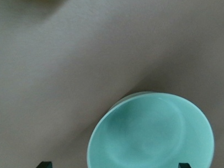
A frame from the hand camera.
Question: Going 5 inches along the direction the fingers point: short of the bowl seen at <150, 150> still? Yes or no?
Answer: no

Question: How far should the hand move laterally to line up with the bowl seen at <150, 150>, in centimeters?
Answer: right by 3.4 centimeters

